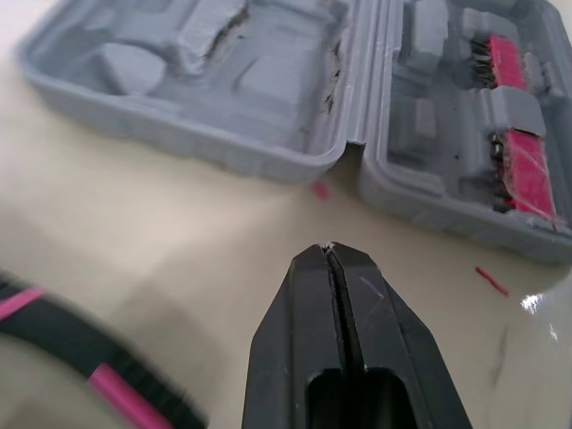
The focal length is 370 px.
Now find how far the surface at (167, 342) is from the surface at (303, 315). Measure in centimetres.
approximately 6.5 cm
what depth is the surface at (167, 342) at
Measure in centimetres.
approximately 11.3 cm
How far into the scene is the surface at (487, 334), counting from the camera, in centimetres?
approximately 13.3 cm
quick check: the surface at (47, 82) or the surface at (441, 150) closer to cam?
the surface at (47, 82)
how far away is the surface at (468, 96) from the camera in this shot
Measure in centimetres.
approximately 18.1 cm
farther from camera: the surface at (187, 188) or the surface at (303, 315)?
the surface at (187, 188)
